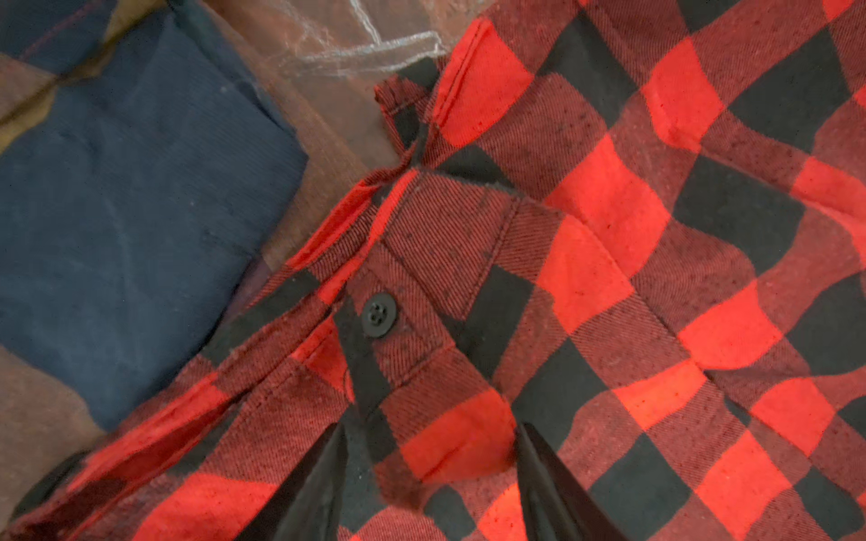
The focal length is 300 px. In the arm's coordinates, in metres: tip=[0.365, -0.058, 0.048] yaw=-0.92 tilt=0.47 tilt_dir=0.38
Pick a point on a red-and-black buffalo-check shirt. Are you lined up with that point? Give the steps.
Red-and-black buffalo-check shirt: pixel (609, 235)
Where the gripper would land: (423, 420)
Offset right in the picture ~ 0.065 m
Offset up in the picture ~ 0.061 m
Picture right, in the arm's axes = (cos(yaw), sin(yaw)) = (cos(-0.92), sin(-0.92)) = (0.606, -0.796)
Picture up, in the arm's axes = (-sin(yaw), cos(yaw)) = (0.796, 0.606)
Move = offset right * picture right + offset up * picture up = 0.065 * (0.606, -0.796) + 0.061 * (0.796, 0.606) = (0.088, -0.015) m
Goal = tip + move = (0.365, -0.058) + (0.088, -0.015) = (0.453, -0.073) m
Distance to move = sqrt(0.088**2 + (-0.015)**2) = 0.089 m
Lined up (within 0.02 m)? 0.089 >= 0.02, so no
